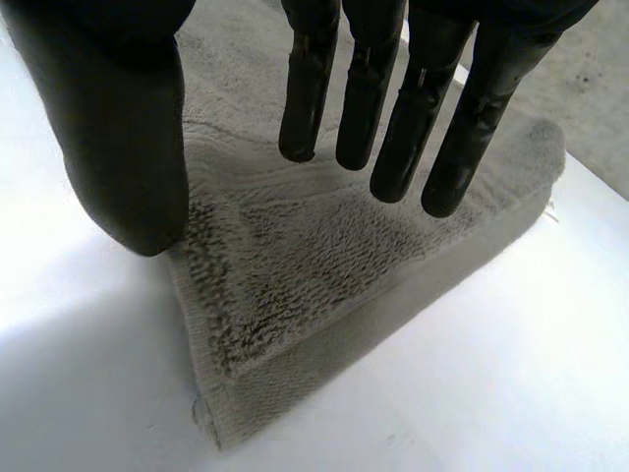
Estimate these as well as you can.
Please tell me the depth of point 558,60 as seen from the camera.
(A) 51.5 cm (B) 24.4 cm
(A)
Find the distance between point 558,60 and point 571,174.
(A) 4.1 cm (B) 16.5 cm (C) 2.0 cm (D) 8.2 cm
(B)
distance from camera to point 534,94?
(A) 25.1 cm (B) 11.5 cm (C) 54.4 cm
(C)
